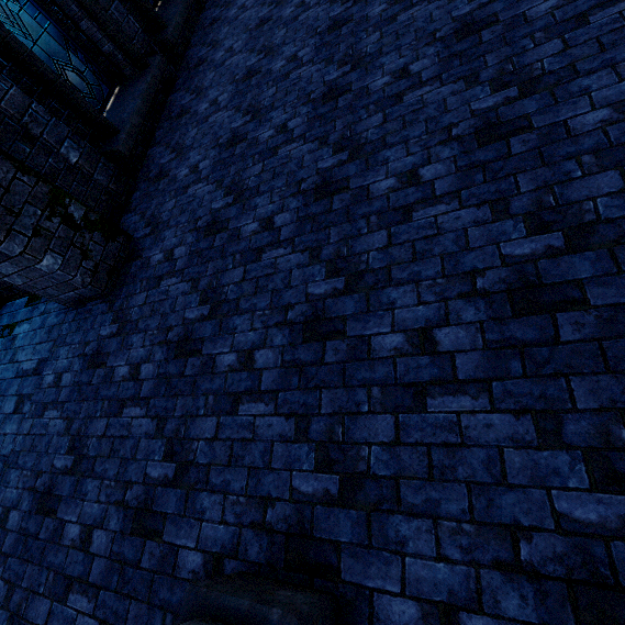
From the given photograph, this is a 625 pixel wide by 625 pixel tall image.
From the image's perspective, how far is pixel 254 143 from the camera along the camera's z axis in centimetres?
452

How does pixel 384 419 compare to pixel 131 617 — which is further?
pixel 131 617

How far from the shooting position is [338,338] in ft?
8.93

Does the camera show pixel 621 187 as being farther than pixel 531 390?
Yes

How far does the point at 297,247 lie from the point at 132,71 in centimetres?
543

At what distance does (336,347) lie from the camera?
2699mm

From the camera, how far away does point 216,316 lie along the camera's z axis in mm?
3485

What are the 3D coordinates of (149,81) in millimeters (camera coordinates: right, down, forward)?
(-2795, -3962, 5899)

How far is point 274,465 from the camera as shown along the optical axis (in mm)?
2548

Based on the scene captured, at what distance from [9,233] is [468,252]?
454 cm

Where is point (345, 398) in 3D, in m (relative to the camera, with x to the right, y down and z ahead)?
(0.23, 0.60, 2.50)

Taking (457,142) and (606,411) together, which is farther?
(457,142)

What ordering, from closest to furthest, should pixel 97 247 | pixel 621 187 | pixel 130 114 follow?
pixel 621 187
pixel 97 247
pixel 130 114

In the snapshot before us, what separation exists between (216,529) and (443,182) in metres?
3.17

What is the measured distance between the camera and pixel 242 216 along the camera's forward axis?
398cm

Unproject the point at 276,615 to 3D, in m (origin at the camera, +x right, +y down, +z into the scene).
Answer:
(-0.17, 1.42, 1.68)

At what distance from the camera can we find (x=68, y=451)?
3.72 metres

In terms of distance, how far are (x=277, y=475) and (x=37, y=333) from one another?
4837 millimetres

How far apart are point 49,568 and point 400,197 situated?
453 centimetres

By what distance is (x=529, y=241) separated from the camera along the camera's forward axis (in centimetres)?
234

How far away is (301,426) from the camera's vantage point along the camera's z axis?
2.57 meters

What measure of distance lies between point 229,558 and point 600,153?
370 centimetres

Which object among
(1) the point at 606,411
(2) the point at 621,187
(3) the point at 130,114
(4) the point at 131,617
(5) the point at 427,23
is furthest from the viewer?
(3) the point at 130,114
